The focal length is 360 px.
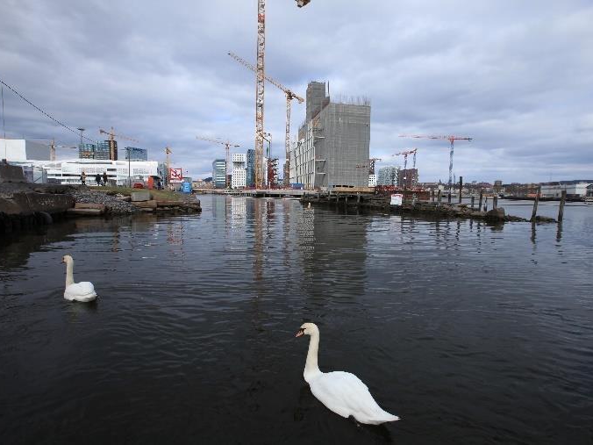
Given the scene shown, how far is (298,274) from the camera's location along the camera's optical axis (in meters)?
14.6

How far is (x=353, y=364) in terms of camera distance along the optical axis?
23.7 feet

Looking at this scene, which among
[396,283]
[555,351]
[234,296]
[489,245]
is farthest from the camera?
[489,245]

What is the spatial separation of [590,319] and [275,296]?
9.11 metres

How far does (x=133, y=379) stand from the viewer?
6538mm

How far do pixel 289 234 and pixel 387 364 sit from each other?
21238 millimetres

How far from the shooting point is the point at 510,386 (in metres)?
6.59

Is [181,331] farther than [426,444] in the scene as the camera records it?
Yes

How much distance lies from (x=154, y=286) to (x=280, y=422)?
826 centimetres

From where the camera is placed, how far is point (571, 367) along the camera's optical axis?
7.33 m

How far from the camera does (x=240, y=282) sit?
13.0m

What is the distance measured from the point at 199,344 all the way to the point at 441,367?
16.9 ft

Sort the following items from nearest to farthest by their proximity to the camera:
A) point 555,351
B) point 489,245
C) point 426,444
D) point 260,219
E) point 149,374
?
point 426,444 → point 149,374 → point 555,351 → point 489,245 → point 260,219

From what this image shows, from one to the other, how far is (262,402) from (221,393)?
0.76 m

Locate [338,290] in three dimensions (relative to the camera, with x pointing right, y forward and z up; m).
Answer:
(1.44, 12.32, -2.37)

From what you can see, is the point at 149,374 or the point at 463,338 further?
the point at 463,338

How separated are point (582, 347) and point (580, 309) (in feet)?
11.2

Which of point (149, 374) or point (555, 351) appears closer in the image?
point (149, 374)

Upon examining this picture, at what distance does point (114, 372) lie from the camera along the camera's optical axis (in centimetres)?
675

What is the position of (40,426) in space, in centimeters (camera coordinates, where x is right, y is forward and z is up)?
(-376, 526, -300)

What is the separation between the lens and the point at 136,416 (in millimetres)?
5560

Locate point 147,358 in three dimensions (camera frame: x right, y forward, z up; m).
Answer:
(-3.04, 7.30, -2.78)

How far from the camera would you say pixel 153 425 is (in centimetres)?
537
